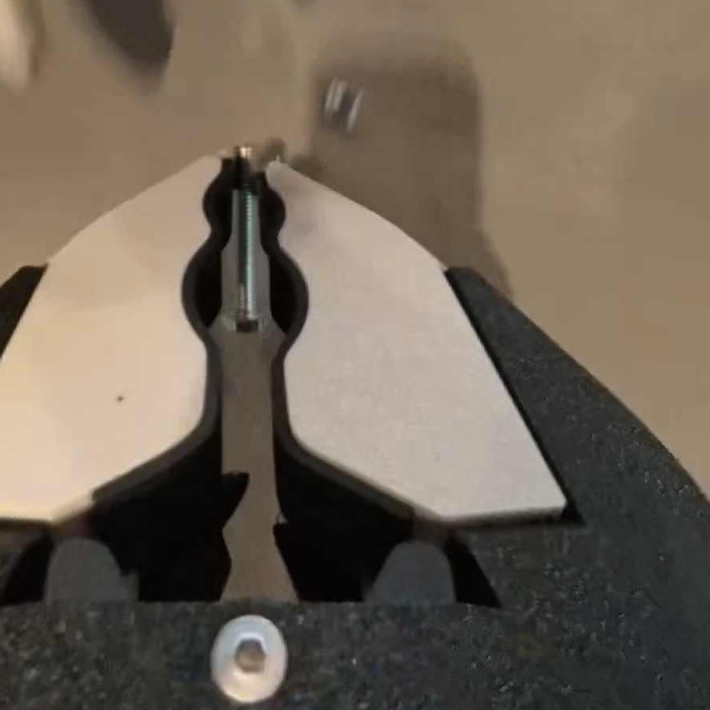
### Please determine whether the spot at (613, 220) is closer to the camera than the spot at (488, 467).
No

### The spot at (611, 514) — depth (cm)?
About 7.2 centimetres

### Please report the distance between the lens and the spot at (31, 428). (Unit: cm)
About 6.9 centimetres

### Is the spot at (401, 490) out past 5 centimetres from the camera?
Yes

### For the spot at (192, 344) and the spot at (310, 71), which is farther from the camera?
The spot at (310, 71)

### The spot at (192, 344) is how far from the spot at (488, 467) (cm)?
About 3.7 centimetres

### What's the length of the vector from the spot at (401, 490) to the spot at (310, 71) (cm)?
About 14.8 centimetres

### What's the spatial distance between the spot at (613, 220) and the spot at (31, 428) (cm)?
About 17.6 centimetres

